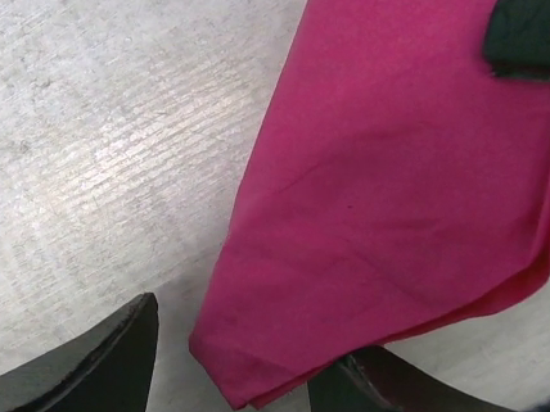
How far away from the viewer does the point at x=474, y=367 sit?
1: 6 inches
2: 4 inches
3: 3 inches
Answer:
1
please estimate depth for the point at x=503, y=267
1: 4 inches
2: 21 inches
3: 12 inches
4: 7 inches
Answer:
1
Which object has the greater depth, the point at x=28, y=403 or the point at x=316, y=394?
1: the point at x=28, y=403
2: the point at x=316, y=394
Answer:
2
How far apart are the point at x=28, y=403 and the point at x=249, y=35 in real space, point to point?
1: 8 inches
2: 5 inches
Answer:
2
Tell me how far into the scene the point at x=220, y=57 sits, measured from the camera. Round it.
Answer:
6 inches
Is it the point at x=273, y=144 or the point at x=249, y=35 that's farther from the camera?
1: the point at x=273, y=144
2: the point at x=249, y=35
Answer:
2
